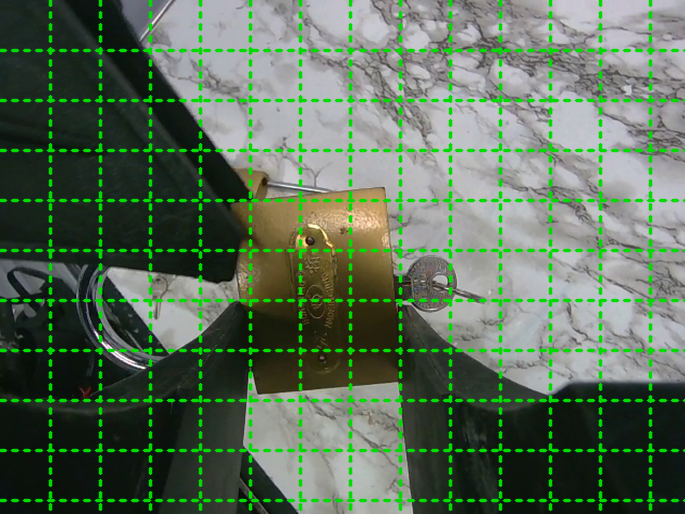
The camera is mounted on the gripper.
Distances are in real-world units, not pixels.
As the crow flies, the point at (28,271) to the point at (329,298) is 0.462m.
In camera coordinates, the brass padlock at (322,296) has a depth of 0.135m.
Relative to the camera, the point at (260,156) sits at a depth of 0.399m.
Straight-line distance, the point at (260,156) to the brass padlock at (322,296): 0.293m.
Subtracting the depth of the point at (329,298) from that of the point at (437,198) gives 0.198m.
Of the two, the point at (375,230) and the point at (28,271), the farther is the point at (28,271).
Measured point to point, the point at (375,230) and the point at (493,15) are 0.315m apart.
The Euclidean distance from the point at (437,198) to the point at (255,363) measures 0.236m.
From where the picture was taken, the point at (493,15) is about 0.352m away.
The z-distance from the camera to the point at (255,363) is 0.137m.
